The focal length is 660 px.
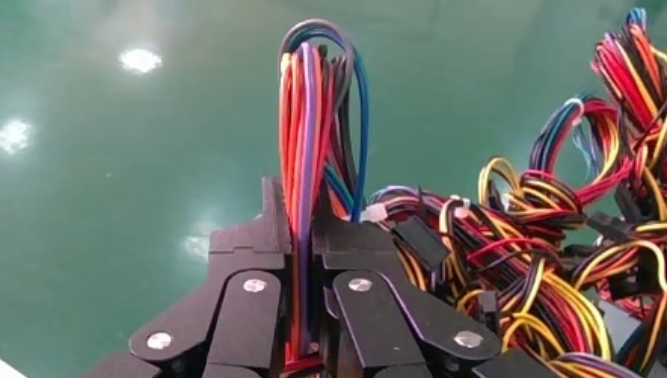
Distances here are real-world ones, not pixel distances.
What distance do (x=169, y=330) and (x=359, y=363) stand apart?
31mm

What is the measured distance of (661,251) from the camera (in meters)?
0.283

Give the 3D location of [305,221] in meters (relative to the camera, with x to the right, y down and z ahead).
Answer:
(-0.006, 0.007, 0.144)

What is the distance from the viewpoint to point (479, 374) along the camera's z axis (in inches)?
3.83

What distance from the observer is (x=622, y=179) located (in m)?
0.316

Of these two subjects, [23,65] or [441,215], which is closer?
[441,215]

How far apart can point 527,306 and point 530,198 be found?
99 millimetres

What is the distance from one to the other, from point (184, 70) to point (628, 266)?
7.093 ft

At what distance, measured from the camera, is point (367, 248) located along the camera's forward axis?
13.8 centimetres

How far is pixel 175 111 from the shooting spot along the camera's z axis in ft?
7.001

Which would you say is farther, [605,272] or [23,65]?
[23,65]

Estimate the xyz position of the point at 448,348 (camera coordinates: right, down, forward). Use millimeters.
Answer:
(17, 24, 103)

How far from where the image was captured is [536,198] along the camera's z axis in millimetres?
361

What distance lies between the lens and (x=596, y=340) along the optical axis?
0.894 ft

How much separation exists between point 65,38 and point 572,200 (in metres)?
2.351

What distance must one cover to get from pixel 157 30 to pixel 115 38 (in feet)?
0.565

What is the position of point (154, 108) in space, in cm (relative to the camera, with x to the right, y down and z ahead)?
(-59.2, -26.7, 212.1)

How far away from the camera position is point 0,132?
1885 mm

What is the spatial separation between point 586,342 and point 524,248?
0.044m

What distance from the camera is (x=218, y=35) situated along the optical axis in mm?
2547
